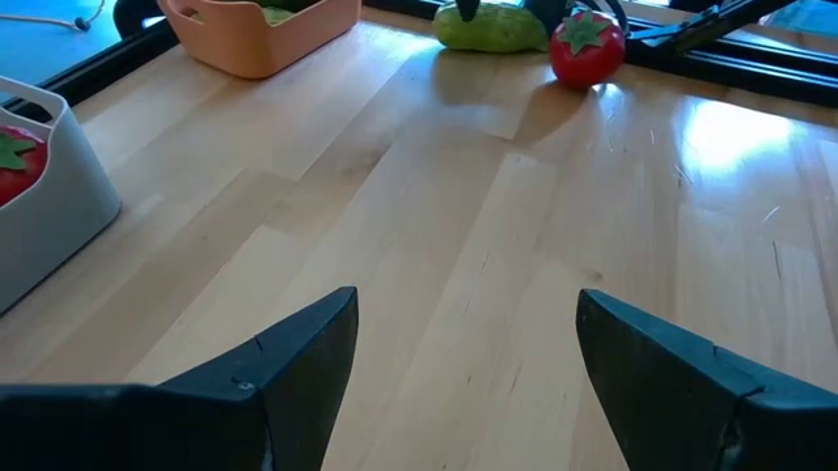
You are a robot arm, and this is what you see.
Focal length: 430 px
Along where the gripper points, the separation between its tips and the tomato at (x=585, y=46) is 33.9 cm.
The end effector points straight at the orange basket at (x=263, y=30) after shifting 15.7 cm left and 10.5 cm up.
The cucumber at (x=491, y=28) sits 45.6 cm from the camera.
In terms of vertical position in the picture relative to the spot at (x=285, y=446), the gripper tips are further up.
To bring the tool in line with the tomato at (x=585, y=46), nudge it right.
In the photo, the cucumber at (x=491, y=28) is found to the right of the gripper.
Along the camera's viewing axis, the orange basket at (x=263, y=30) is 38.6 cm out.
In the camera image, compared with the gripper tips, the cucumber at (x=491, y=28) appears higher.
